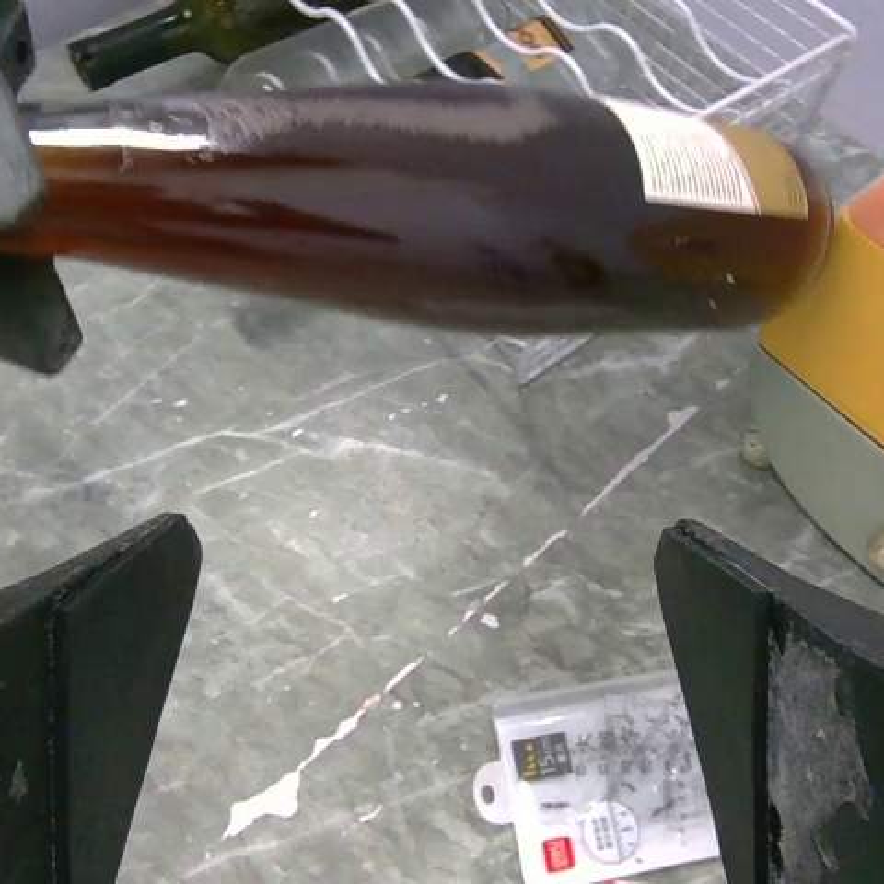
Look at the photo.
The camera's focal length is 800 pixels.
(1) Quick one: lateral offset from the jaws to the rack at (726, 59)?
Solution: Right by 15.7 centimetres.
(2) What's the forward offset of the wine bottle at (433, 203) from the fingertips along the tool axis?
Solution: ~8.9 centimetres.
(3) How far is the rack beyond where the jaws currently end, along the gripper axis?
Solution: ~37.2 centimetres.
